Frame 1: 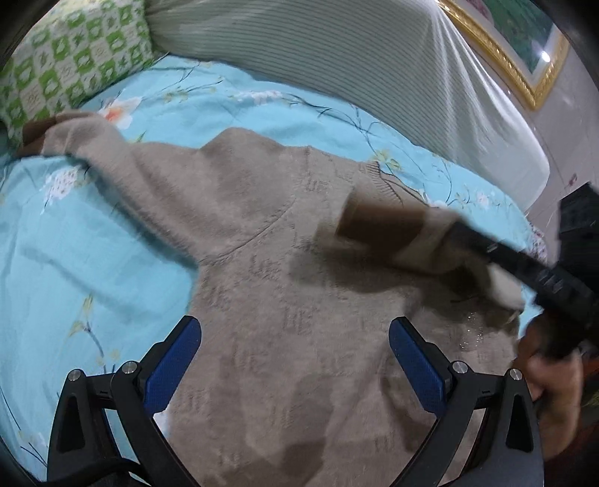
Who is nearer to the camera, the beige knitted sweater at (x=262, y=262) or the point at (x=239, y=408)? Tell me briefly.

That's the point at (x=239, y=408).

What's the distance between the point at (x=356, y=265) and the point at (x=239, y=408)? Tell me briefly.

It's about 16.0 cm.

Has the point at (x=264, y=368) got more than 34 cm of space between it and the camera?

no

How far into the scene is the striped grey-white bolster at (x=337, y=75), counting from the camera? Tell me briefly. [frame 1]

About 33.9 cm from the camera.

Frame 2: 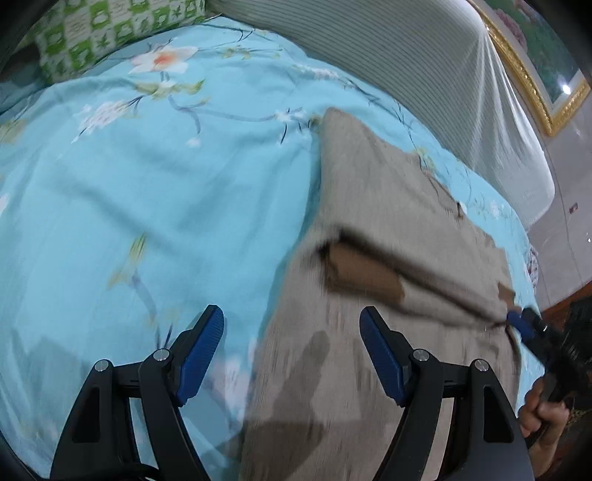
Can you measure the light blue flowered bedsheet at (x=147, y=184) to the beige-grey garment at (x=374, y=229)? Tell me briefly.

My estimate is 16.8 cm.

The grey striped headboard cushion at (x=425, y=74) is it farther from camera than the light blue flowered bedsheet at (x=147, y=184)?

yes

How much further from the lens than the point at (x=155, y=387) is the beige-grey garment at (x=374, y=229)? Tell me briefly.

It's 11.5 cm farther away.

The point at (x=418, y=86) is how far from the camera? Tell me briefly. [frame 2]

I'd estimate 33.4 cm.

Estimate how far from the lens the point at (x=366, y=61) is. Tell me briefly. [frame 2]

Around 30.6 cm.

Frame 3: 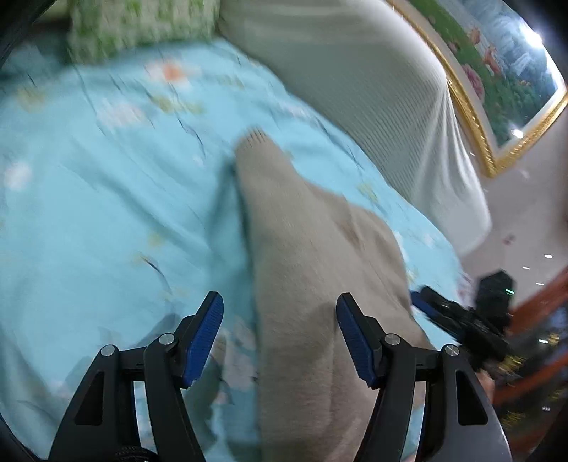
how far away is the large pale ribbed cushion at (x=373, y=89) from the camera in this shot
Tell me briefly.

The camera is 35.6 cm from the large pale ribbed cushion at (x=373, y=89).

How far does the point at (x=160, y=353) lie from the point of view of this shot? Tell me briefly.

The camera is 6.2 cm from the point at (x=160, y=353).

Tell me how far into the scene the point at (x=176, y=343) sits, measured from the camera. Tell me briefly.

About 6.9 cm.

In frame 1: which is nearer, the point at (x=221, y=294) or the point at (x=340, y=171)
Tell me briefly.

It's the point at (x=221, y=294).

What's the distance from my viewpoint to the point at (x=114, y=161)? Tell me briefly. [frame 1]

Roughly 14.0 cm.

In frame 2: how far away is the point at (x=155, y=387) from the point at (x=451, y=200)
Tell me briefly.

Around 43.7 cm, point to point.

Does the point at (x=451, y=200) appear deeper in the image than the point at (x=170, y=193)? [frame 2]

yes

